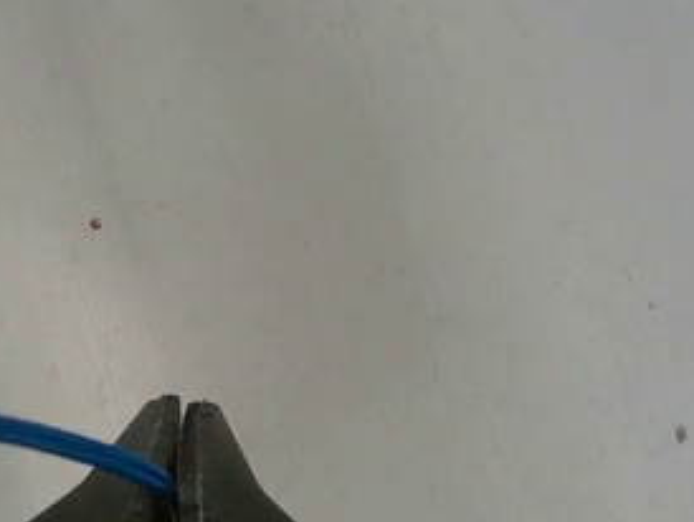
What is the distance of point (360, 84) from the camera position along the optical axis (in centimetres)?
41.1

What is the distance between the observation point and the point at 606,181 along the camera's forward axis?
440 millimetres

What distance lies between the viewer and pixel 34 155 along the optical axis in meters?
0.366

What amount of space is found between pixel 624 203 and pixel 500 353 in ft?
0.286

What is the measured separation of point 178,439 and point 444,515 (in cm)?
28.7

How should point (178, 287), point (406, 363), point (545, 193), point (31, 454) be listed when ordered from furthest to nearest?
point (545, 193) > point (406, 363) > point (178, 287) > point (31, 454)

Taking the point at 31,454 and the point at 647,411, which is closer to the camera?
the point at 31,454

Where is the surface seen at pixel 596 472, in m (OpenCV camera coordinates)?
(0.102, 0.087, 0.419)

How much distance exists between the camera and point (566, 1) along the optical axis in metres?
0.446

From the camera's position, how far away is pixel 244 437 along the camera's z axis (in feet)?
1.234

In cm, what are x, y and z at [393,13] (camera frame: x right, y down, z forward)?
(1.8, -10.1, 42.0)

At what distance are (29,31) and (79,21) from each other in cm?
2.0

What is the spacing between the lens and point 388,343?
39.9cm

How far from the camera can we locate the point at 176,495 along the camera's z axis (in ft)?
0.344

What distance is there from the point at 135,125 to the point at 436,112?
0.125 metres

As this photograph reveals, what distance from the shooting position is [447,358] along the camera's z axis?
1.332 feet

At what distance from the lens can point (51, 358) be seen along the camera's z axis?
1.173 ft

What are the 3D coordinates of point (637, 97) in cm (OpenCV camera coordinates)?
(12.3, -7.0, 45.0)

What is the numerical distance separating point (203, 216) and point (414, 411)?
11.3 cm

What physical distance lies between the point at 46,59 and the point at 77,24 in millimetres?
19

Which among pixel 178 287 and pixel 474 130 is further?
pixel 474 130

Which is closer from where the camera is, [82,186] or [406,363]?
[82,186]

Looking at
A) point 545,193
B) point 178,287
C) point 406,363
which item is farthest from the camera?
point 545,193
